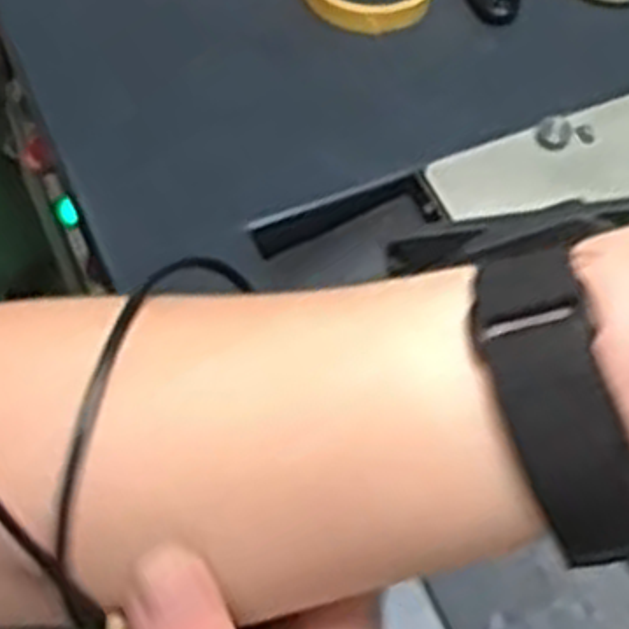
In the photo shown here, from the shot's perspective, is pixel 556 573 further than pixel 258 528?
Yes

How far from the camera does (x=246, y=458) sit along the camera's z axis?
0.929 feet

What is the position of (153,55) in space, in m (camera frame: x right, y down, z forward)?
(-0.120, -0.193, 0.924)

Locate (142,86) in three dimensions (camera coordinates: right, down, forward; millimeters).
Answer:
(-127, -169, 922)

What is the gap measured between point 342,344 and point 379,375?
0.035 feet

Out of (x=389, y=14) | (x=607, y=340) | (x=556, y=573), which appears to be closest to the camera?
(x=607, y=340)

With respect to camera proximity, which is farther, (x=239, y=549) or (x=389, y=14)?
(x=389, y=14)

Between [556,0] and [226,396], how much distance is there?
65.8cm

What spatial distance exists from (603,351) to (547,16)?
0.647m

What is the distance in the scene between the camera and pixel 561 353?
0.875 ft

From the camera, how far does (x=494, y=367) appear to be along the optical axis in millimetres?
272

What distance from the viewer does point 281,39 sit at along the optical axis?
914mm

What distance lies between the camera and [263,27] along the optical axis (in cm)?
91.5

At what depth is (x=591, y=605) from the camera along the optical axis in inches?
26.55

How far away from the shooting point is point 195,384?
0.287 m

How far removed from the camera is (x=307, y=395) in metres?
0.282

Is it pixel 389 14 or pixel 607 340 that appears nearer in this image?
pixel 607 340

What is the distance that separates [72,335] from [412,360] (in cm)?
8.2

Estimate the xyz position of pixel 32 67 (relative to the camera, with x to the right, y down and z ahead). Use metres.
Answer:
(-0.211, -0.185, 0.923)

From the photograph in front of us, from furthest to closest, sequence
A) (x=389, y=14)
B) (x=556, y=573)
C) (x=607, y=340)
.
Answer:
(x=389, y=14) → (x=556, y=573) → (x=607, y=340)

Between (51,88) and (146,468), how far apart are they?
0.686 m

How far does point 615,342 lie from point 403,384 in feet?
0.146

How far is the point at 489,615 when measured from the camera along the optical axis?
0.680 metres
